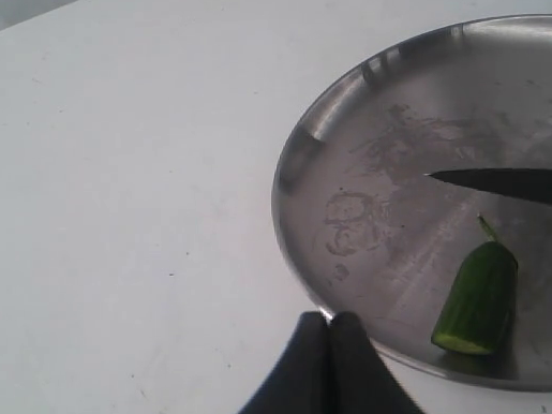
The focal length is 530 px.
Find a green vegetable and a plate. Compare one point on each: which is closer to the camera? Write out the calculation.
Green vegetable: at (477, 313), depth ≈ 21.2 cm
Plate: at (522, 91), depth ≈ 31.6 cm
Compare the depths: 21.2 < 31.6
Closer: green vegetable
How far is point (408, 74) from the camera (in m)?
0.344
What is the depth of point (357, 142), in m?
0.322
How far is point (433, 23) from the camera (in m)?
0.388
